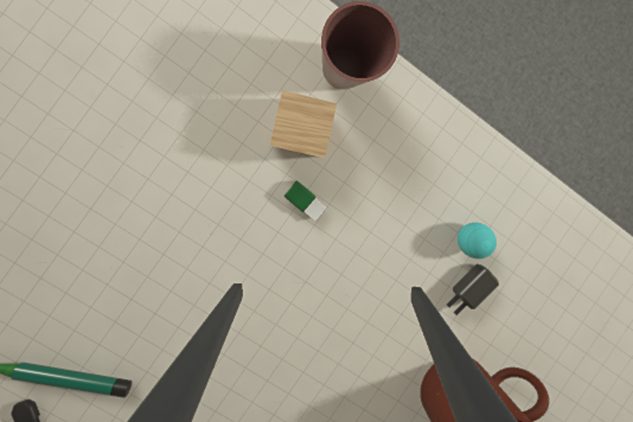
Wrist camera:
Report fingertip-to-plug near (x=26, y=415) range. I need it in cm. 40.8cm
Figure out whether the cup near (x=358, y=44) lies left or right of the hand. right
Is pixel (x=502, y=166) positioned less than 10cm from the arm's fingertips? no
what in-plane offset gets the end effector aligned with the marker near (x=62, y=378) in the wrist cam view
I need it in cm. left 26.6cm and down 19.9cm
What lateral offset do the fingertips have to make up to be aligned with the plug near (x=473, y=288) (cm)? right 16.0cm
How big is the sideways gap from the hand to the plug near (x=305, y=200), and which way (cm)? left 2.5cm
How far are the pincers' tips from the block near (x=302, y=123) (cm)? 19.0cm
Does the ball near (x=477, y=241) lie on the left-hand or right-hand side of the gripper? right
